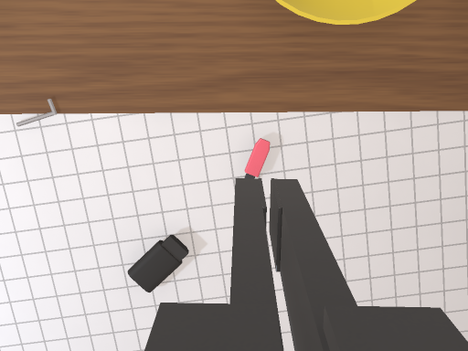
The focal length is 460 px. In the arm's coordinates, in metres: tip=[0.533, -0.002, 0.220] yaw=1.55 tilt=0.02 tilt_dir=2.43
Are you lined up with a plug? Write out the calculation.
Plug: pixel (257, 158)
Spot straight below the gripper: (248, 128)
Error right in the picture ≈ 0.007 m
Error up in the picture ≈ -0.024 m
Picture right, in the arm's axes = (cos(yaw), sin(yaw)) = (cos(1.55), sin(1.55)) = (0.021, 1.000)
Picture up, in the arm's axes = (-sin(yaw), cos(yaw)) = (-1.000, 0.021)
Move = error right × picture right + error up × picture up = 0.007 × (0.021, 1.000) + (-0.024) × (-1.000, 0.021) = (0.024, 0.006) m
Target = tip + move = (0.533, -0.002) + (0.024, 0.006) = (0.557, 0.004) m
Distance to move = √(0.024² + 0.006²) = 0.025 m
Lined up (within 0.02 m)? 0.025 ≥ 0.02, so no
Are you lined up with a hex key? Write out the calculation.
Hex key: pixel (40, 116)
Spot straight below the gripper: (248, 128)
Error right in the picture ≈ -0.171 m
Error up in the picture ≈ 0.009 m
Picture right, in the arm's axes = (cos(yaw), sin(yaw)) = (cos(1.55), sin(1.55)) = (0.021, 1.000)
Picture up, in the arm's axes = (-sin(yaw), cos(yaw)) = (-1.000, 0.021)
Move = error right × picture right + error up × picture up = -0.171 × (0.021, 1.000) + 0.009 × (-1.000, 0.021) = (-0.013, -0.171) m
Target = tip + move = (0.533, -0.002) + (-0.013, -0.171) = (0.520, -0.173) m
Distance to move = √((-0.013)² + (-0.171)²) = 0.171 m
Lined up (within 0.02 m)? 0.171 ≥ 0.02, so no
